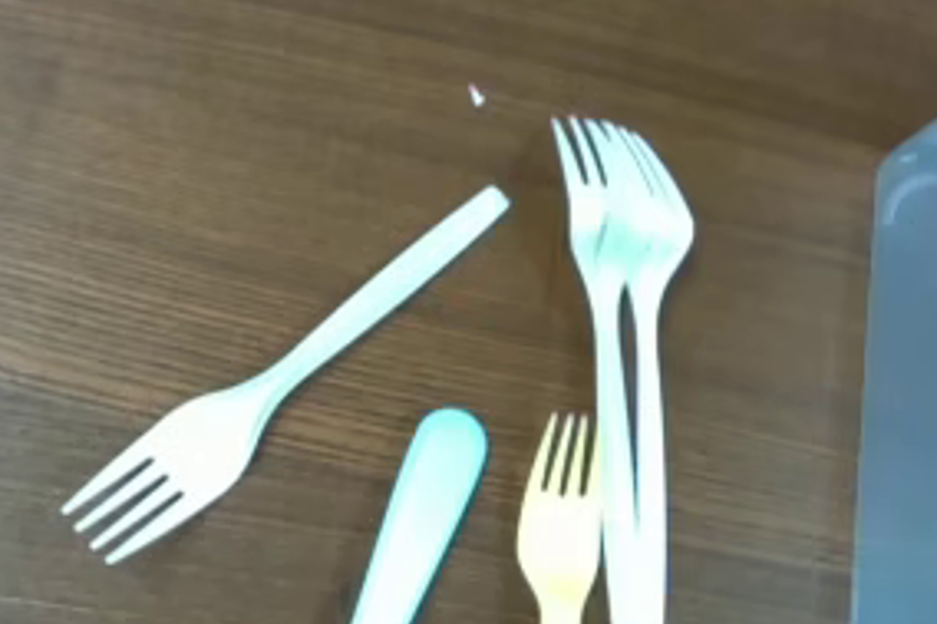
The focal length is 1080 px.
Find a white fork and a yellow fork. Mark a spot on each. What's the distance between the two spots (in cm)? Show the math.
White fork: at (173, 473), depth ~ 29.8 cm
Yellow fork: at (562, 506), depth ~ 32.0 cm
Gap across the image ~ 11.2 cm
Depth gap = 32.0 - 29.8 = 2.2 cm
Straight-line distance = sqrt(gap across the image**2 + depth gap**2) = sqrt(11.2**2 + 2.2**2) = 11.4 cm
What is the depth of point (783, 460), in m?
0.34
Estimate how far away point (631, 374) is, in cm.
33.8
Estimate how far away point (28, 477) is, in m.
0.29
